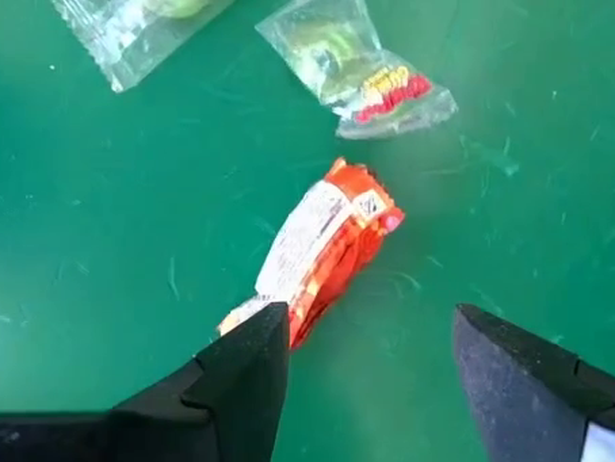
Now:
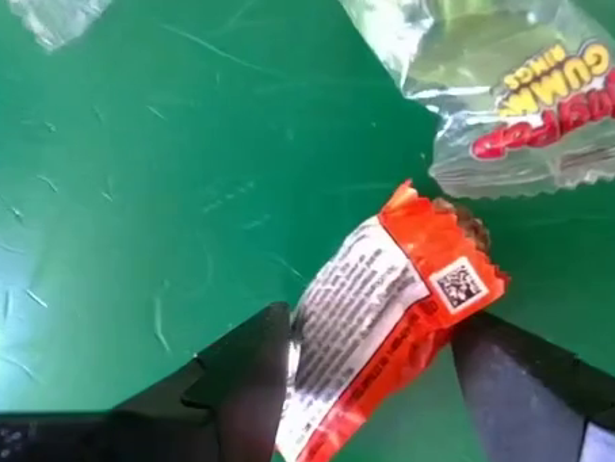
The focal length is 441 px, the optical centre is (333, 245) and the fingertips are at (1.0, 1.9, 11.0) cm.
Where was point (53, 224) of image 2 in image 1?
[102, 207]
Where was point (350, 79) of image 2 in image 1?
[291, 100]
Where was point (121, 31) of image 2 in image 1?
[158, 84]
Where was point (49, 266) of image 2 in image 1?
[95, 238]
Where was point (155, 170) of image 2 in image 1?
[175, 165]
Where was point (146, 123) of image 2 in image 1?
[171, 136]
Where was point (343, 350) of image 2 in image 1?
[304, 251]
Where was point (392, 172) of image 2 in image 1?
[320, 154]
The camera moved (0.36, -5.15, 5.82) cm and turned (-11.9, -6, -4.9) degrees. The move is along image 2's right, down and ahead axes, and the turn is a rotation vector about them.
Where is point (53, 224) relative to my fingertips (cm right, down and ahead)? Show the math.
In image 1: (102, 207)
Lens distortion: small
With the camera's turn undone = (102, 207) rotated by (11.9, 6, 4.9) degrees = (157, 98)
Disparity in y = 98 - 224 = -126 px
Pixels from centre = 98 - 245 = -147 px
Depth = (focal length * move down - pixels from centre * move ahead) / disparity = (441 * (-5.15) - (-147) * 5.82) / (-126) = (-2271.15 - (-855.54)) / (-126) = -1415.61 / (-126) = 11.2 cm
Right of the camera = (x - centre x) * depth / focal length = (53 - 333) * 11.2 / 441 = -7.1 cm
Down from the camera = (y - centre y) * depth / focal length = (224 - 245) * 11.2 / 441 = -0.5 cm
Offset = (right, down, depth) - fingertips = (-7.1, -0.5, 11.2) - (1.0, 1.9, 11.0) = (-8.1, -2.4, 0.2) cm
Is that point where the fingertips would close? no
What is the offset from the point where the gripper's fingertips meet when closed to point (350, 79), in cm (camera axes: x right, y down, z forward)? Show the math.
In image 1: (291, 100)
Lens distortion: small
With the camera's turn undone = (291, 100) rotated by (11.9, 6, 4.9) degrees = (353, -11)
Disparity in y = -11 - 79 = -90 px
Pixels from centre = -11 - 245 = -256 px
Depth = (focal length * move down - pixels from centre * move ahead) / disparity = (441 * (-5.15) - (-256) * 5.82) / (-90) = (-2271.15 - (-1489.92)) / (-90) = -781.23 / (-90) = 8.7 cm
Right of the camera = (x - centre x) * depth / focal length = (350 - 333) * 8.7 / 441 = 0.3 cm
Down from the camera = (y - centre y) * depth / focal length = (79 - 245) * 8.7 / 441 = -3.3 cm
Offset = (right, down, depth) - fingertips = (0.3, -3.3, 8.7) - (1.0, 1.9, 11.0) = (-0.7, -5.2, -2.3) cm
Is that point where the fingertips would close? no
